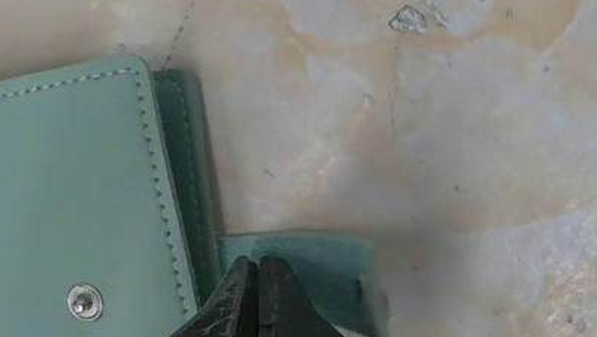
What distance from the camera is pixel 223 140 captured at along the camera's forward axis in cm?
15.1

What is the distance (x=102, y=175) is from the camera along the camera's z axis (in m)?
0.140

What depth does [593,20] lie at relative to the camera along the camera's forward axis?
131 mm

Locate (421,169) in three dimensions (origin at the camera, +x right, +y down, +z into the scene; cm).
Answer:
(2.7, 0.0, 14.2)

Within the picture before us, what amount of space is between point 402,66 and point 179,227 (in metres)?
0.059

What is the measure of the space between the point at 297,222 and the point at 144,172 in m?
0.037

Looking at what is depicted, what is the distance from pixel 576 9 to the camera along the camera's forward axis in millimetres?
131

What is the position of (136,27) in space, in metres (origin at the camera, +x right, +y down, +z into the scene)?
(-0.038, -0.033, 0.153)

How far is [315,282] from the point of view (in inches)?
5.80

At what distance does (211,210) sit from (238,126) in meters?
0.021

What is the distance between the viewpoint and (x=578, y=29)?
132mm

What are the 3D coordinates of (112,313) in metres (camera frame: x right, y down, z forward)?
(-0.042, 0.033, 0.144)

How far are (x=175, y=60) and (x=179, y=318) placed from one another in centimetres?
5.9

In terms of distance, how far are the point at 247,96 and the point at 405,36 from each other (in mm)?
38

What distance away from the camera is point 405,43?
0.458 ft

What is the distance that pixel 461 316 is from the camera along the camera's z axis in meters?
0.144

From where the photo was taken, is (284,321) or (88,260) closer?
(284,321)

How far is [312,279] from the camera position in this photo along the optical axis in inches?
5.80

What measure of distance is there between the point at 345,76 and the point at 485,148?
3.4 cm

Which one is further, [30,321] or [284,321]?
[30,321]

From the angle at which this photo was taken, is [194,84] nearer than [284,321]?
No
